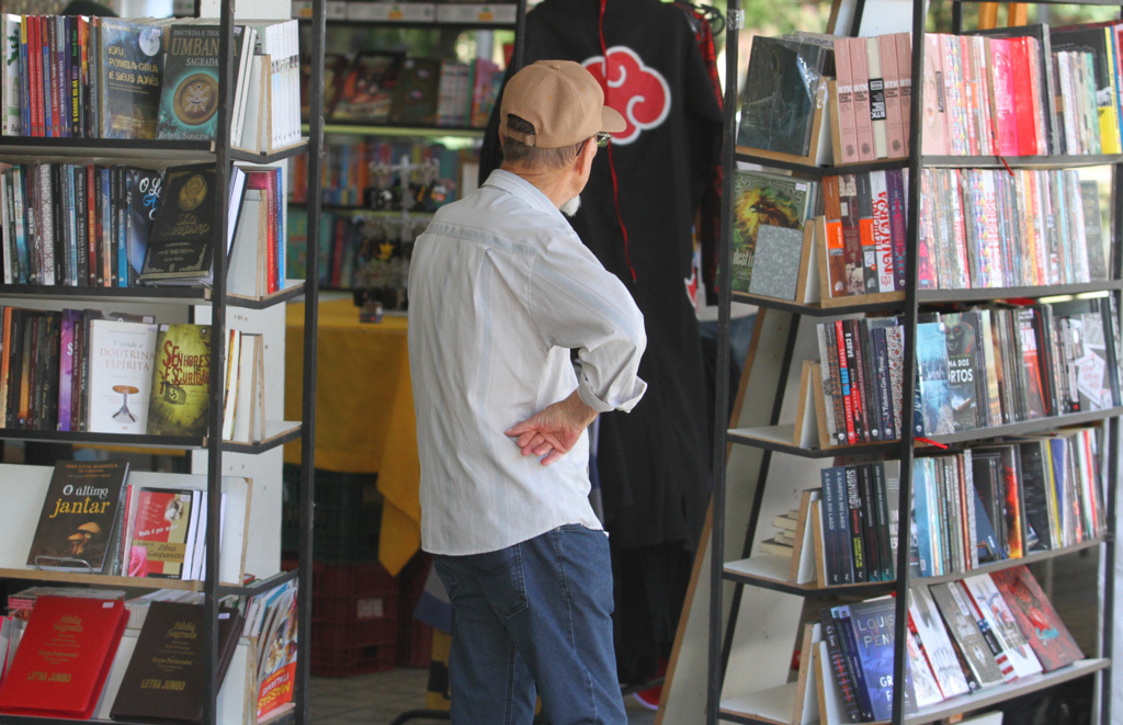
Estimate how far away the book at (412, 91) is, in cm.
1123.4
